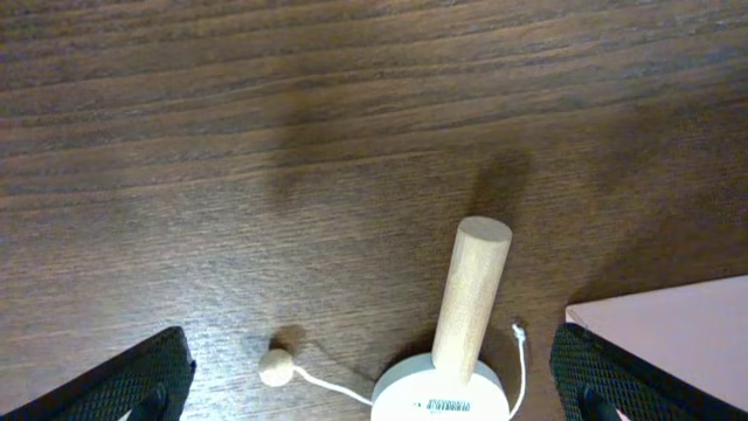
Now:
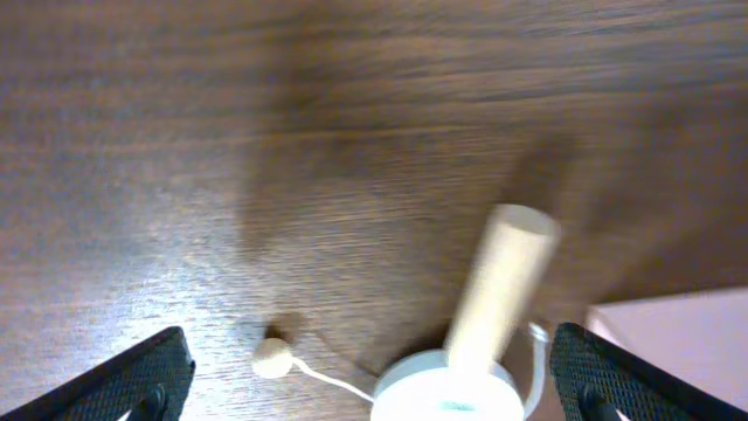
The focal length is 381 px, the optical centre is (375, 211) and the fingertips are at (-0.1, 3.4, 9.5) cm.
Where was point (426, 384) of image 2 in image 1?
[417, 385]
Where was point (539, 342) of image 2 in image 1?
[520, 341]
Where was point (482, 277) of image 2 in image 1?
[454, 283]
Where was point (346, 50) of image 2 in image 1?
[319, 97]
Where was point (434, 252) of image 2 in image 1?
[412, 263]
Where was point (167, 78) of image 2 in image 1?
[173, 130]
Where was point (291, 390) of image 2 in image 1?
[297, 398]
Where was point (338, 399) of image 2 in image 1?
[340, 405]
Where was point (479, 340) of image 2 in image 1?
[457, 342]
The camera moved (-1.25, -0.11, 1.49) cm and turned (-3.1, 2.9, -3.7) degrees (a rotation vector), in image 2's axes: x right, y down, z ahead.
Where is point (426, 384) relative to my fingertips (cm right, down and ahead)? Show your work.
In image 1: (417, 385)
Lens distortion: small
With the camera's turn undone = (417, 385) rotated by (3.1, -2.9, 3.7) degrees = (387, 362)
Disparity in x = 387 - 426 = -39 px
Pixels from centre = 387 - 375 = 12 px
Depth = (focal length * move right - pixels from centre * move ahead) / disparity = (381 * (-1.25) - 12 * 1.49) / (-39) = (-476.25 - 17.88) / (-39) = -494.13 / (-39) = 12.7 cm
Right of the camera = (x - centre x) * depth / focal length = (426 - 375) * 12.7 / 381 = 1.7 cm
Down from the camera = (y - centre y) * depth / focal length = (384 - 211) * 12.7 / 381 = 5.8 cm
Offset = (right, down, depth) - fingertips = (1.7, 5.8, 12.7) - (-0.1, 3.4, 9.5) = (1.8, 2.4, 3.2) cm
Between the fingers? no
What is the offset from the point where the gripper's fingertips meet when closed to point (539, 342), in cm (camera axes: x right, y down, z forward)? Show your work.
In image 1: (520, 341)
Lens distortion: small
With the camera's turn undone = (520, 341) rotated by (3.1, -2.9, 3.7) degrees = (488, 325)
Disparity in x = 488 - 539 = -51 px
Pixels from centre = 488 - 375 = 113 px
Depth = (focal length * move right - pixels from centre * move ahead) / disparity = (381 * (-1.25) - 113 * 1.49) / (-51) = (-476.25 - 168.37) / (-51) = -644.62 / (-51) = 12.6 cm
Right of the camera = (x - centre x) * depth / focal length = (539 - 375) * 12.6 / 381 = 5.4 cm
Down from the camera = (y - centre y) * depth / focal length = (342 - 211) * 12.6 / 381 = 4.3 cm
Offset = (right, down, depth) - fingertips = (5.4, 4.3, 12.6) - (-0.1, 3.4, 9.5) = (5.5, 0.9, 3.1) cm
Between the fingers? no
